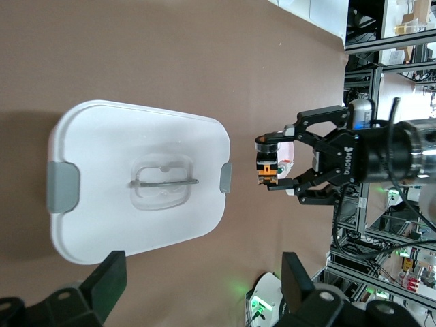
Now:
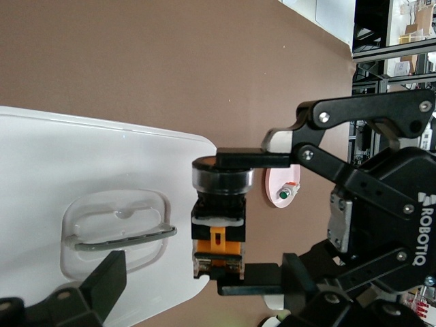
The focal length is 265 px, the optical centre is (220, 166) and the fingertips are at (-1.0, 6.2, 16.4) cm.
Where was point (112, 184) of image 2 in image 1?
[158, 149]
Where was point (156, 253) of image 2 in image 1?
[184, 198]
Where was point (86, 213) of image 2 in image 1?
[143, 167]
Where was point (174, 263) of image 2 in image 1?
[194, 207]
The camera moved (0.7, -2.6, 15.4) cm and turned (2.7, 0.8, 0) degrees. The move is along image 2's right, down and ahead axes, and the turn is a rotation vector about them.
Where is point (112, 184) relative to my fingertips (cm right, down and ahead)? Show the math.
Same point in image 1: (158, 149)
Lens distortion: small
With the camera's turn undone = (158, 149) rotated by (-2.7, -0.8, 0) degrees = (154, 161)
Disparity in x = 154 - 112 = 42 px
Pixels from centre = 154 - 220 = -66 px
Depth = (focal length * move right - pixels from centre * move ahead) / disparity = (265 * 0.7 - (-66) * 15.4) / 42 = (185.5 - (-1016.4)) / 42 = 1201.9 / 42 = 28.6 cm
Right of the camera = (x - centre x) * depth / focal length = (112 - 220) * 28.6 / 265 = -11.7 cm
Down from the camera = (y - centre y) * depth / focal length = (184 - 166) * 28.6 / 265 = 1.9 cm
From the fingertips = (right, down, depth) - fingertips = (-11.7, 1.9, 28.6) - (-1.0, 6.2, 16.4) = (-10.7, -4.3, 12.2) cm
Between the fingers? no
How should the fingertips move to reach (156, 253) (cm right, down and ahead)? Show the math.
Same point in image 1: (184, 198)
Lens distortion: small
With the camera's turn undone = (184, 198) rotated by (-2.7, -0.8, 0) degrees = (180, 211)
Disparity in y = 211 - 253 = -42 px
Pixels from centre = 211 - 166 = 45 px
Depth = (focal length * move down - pixels from centre * move ahead) / disparity = (265 * (-2.6) - 45 * 15.4) / (-42) = (-689 - 693) / (-42) = -1382 / (-42) = 32.9 cm
Right of the camera = (x - centre x) * depth / focal length = (156 - 220) * 32.9 / 265 = -7.9 cm
Down from the camera = (y - centre y) * depth / focal length = (253 - 166) * 32.9 / 265 = 10.8 cm
From the fingertips = (right, down, depth) - fingertips = (-7.9, 10.8, 32.9) - (-1.0, 6.2, 16.4) = (-6.9, 4.6, 16.5) cm
Between the fingers? no
